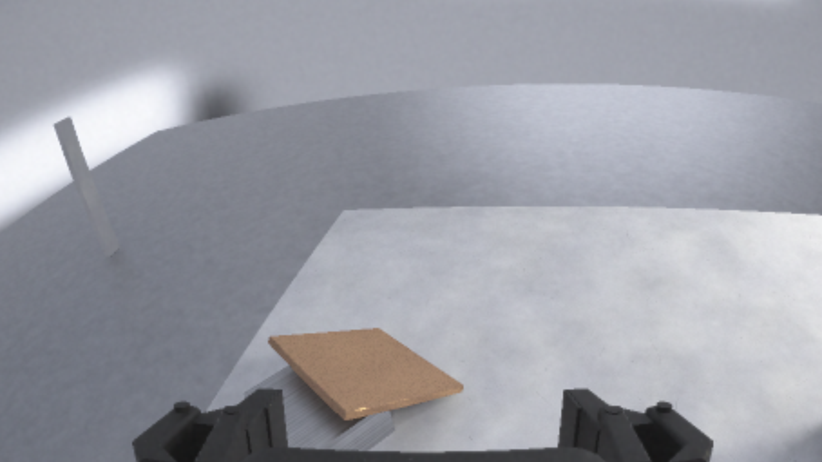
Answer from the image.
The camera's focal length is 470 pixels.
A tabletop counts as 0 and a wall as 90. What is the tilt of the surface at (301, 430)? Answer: 0 degrees.
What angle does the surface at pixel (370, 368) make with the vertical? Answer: 61 degrees.
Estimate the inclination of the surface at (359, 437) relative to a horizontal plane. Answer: 90 degrees.
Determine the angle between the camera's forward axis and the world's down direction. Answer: 62 degrees.
